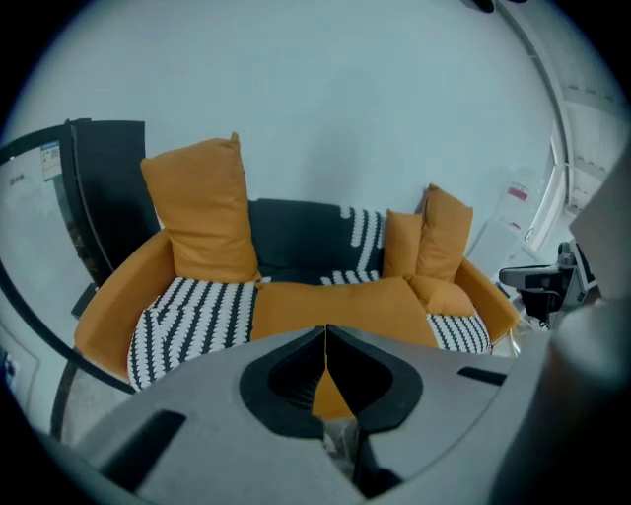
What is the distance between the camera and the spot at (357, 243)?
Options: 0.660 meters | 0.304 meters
0.660 meters

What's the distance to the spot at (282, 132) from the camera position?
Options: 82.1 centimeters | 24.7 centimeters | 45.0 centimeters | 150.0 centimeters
45.0 centimeters

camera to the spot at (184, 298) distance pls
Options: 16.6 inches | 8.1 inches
16.6 inches

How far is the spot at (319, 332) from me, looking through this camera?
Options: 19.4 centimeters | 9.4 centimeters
9.4 centimeters

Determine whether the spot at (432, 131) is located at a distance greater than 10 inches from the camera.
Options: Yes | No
Yes

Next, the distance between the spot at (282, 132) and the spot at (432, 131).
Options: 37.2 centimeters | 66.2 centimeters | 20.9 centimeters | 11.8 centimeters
66.2 centimeters

